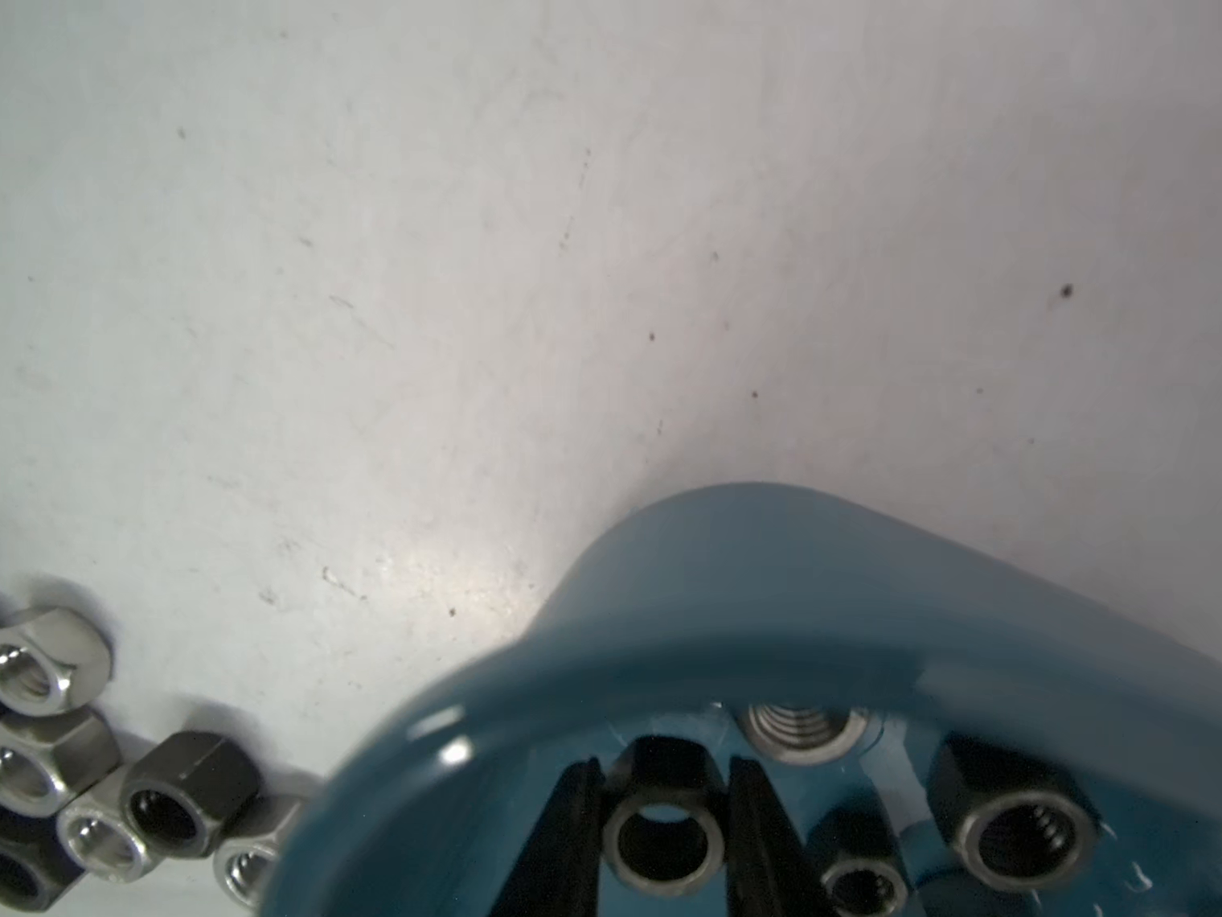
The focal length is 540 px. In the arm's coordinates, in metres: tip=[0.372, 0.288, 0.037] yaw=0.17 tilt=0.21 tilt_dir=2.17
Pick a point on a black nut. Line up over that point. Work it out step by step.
Black nut: pixel (663, 827)
Where the gripper would land: (675, 791)
Error right in the image ≈ -0.002 m
Error up in the image ≈ -0.006 m
Image right, in the arm's axes = (cos(yaw), sin(yaw)) = (cos(0.17), sin(0.17)) = (0.986, 0.169)
Image up, in the arm's axes = (-sin(yaw), cos(yaw)) = (-0.169, 0.986)
Move = error right * image right + error up * image up = -0.002 * (0.986, 0.169) + (-0.006) * (-0.169, 0.986) = (-0.001, -0.006) m
New position = tip + move = (0.372, 0.288) + (-0.001, -0.006) = (0.371, 0.282) m
Length of the move = sqrt((-0.001)^2 + (-0.006)^2) = 0.006 m
Lined up already (within 0.02 m)? 0.006 < 0.02, so yes
